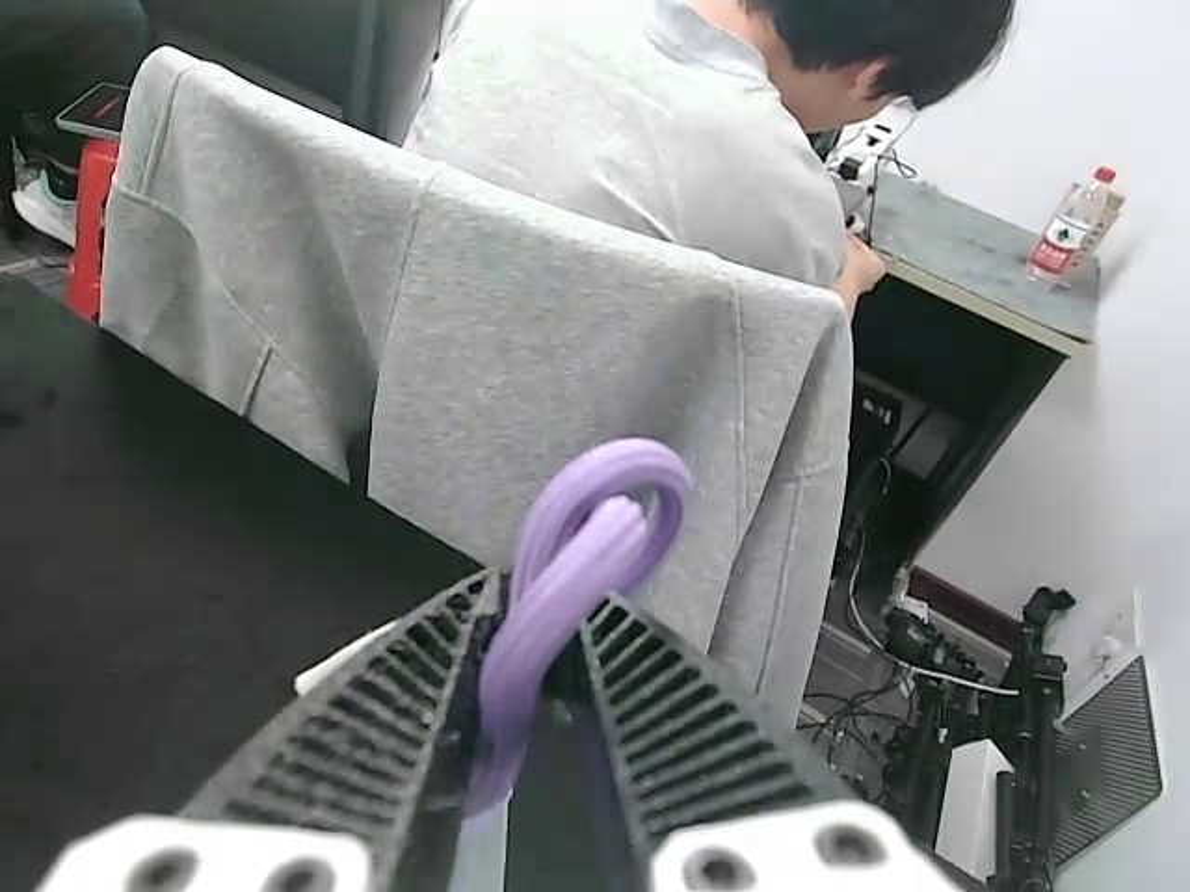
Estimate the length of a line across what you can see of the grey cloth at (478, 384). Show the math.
Physical span ≈ 55.7 cm
Edge pixels: (108, 247), (837, 517)
Span in the image = √((837 − 108)² + (517 − 247)²) = 777 px
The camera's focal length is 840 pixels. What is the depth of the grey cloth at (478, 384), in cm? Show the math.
Distance = focal length × physical span ÷ span in the image = 840 × 55.7 ÷ 777 = 60.2 cm
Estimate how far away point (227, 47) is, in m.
2.274
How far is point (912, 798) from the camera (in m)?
1.309
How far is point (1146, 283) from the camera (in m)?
1.608
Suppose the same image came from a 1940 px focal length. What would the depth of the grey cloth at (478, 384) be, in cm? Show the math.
Distance = focal length × physical span ÷ span in the image = 1940 × 55.7 ÷ 777 = 139.1 cm
